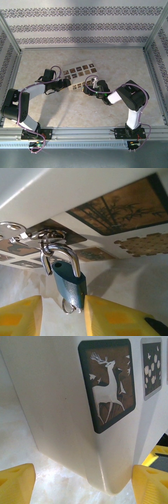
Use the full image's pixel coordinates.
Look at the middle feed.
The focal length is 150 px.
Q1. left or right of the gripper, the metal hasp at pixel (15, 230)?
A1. left

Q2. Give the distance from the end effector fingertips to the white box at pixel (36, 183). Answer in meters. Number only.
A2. 0.073

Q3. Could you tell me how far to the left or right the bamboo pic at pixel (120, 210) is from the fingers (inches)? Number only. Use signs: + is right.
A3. 0.8

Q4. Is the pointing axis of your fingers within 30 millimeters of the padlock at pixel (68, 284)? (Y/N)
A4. Y

